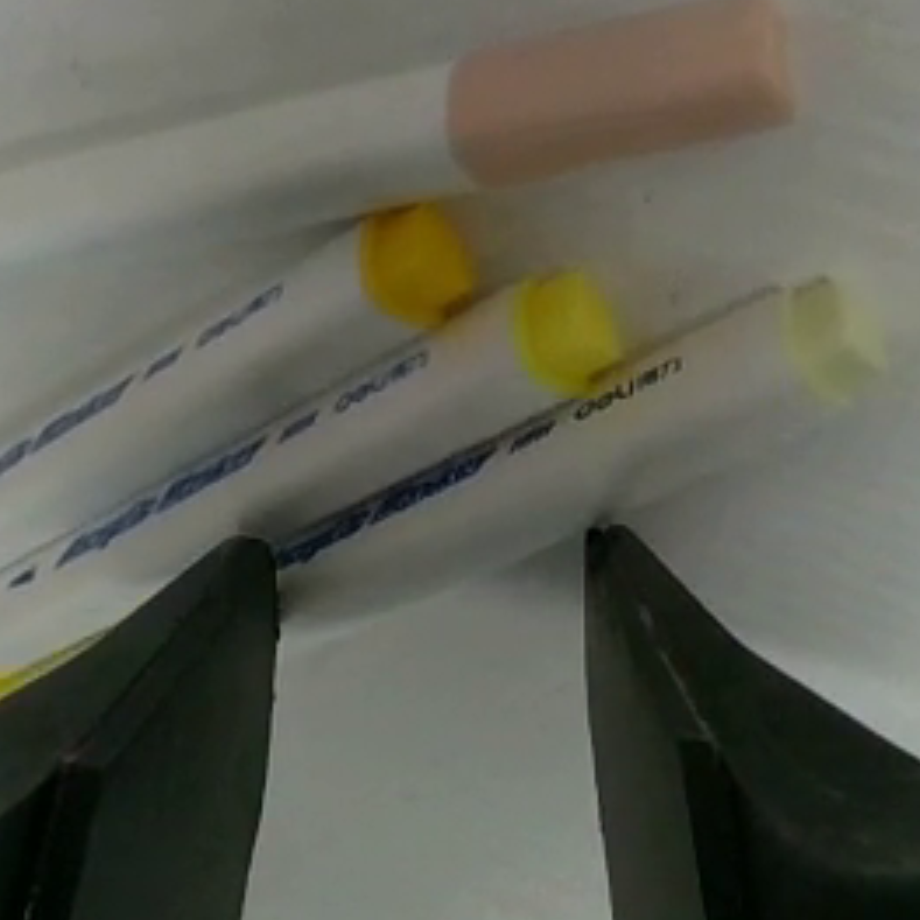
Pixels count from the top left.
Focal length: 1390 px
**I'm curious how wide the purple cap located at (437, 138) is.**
purple cap not visible

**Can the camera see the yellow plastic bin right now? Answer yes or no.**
no

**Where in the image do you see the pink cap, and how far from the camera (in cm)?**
(620, 89), 12.0 cm

